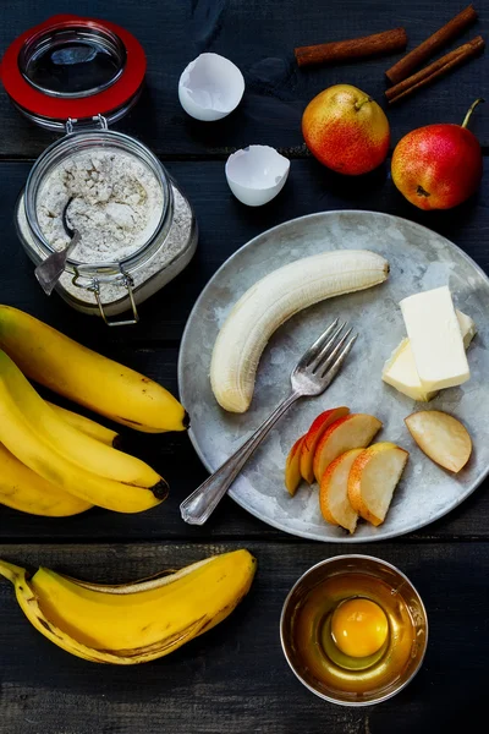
Give the 3D distance separating the peeled banana at (278, 311) and the metal bowl at (395, 586). Answer: 0.205 metres
Give the 3D distance separating the glass jar at (128, 270) and the metal fork at (302, 385). Answer: 0.149 metres
The peeled banana at (278, 311) is how far from the camera? Answer: 1.087 metres
Tell me the width of the metal bowl at (395, 586) in the real world. Answer: 0.100 metres
